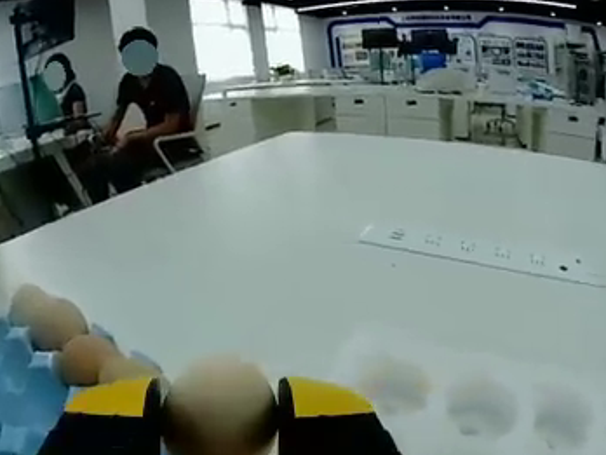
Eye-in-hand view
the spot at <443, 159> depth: 0.710 m
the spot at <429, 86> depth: 2.480 m
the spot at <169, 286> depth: 0.344 m
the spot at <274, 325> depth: 0.290 m
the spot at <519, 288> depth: 0.309 m
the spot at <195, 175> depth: 0.711 m
